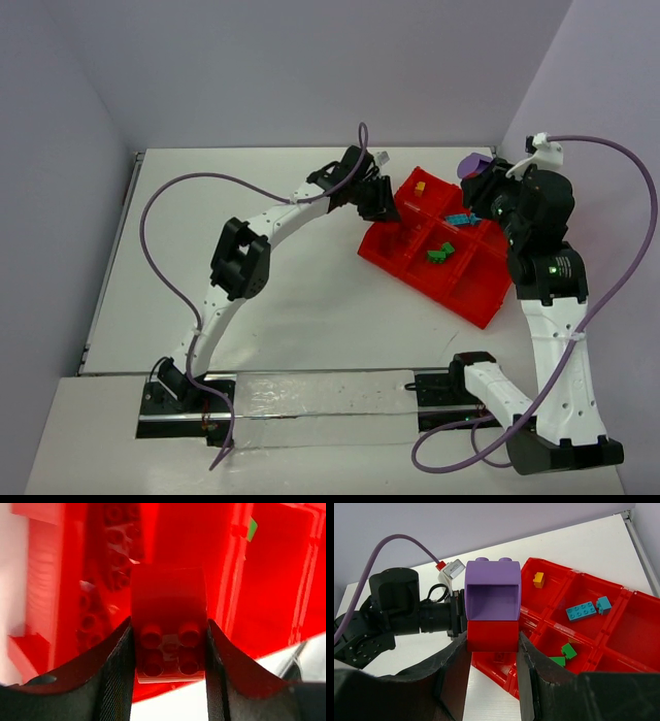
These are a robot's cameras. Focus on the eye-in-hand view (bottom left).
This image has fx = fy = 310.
With respect to the gripper tips, the lateral displacement of the red tray located at (53, 506) is 5.0 centimetres to the left.
In the gripper's forward direction, the gap from the tips to the red tray located at (53, 506) measures 2.6 centimetres.
The red lego brick located at (168, 619) sits 2.0 centimetres from the gripper's fingertips.
